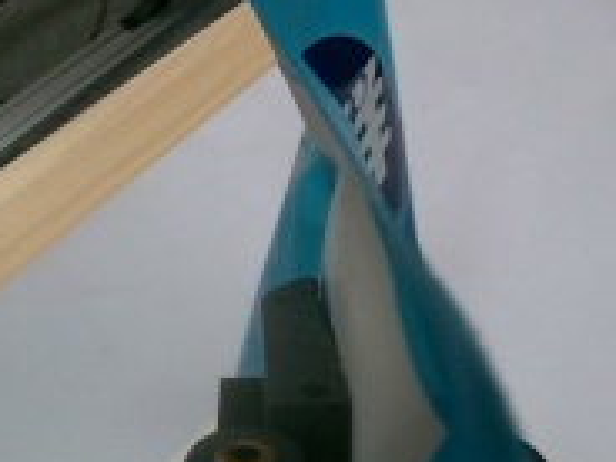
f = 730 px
Comparing the surface at (x=108, y=393) with the surface at (x=18, y=61), the nearer to the camera is the surface at (x=108, y=393).
Comparing the surface at (x=286, y=148) with the surface at (x=477, y=8), the nearer to the camera is the surface at (x=286, y=148).
Comparing the surface at (x=25, y=252) with the surface at (x=61, y=95), the nearer to the camera is the surface at (x=25, y=252).
The surface at (x=493, y=232) appears at a camera distance of 41 cm.
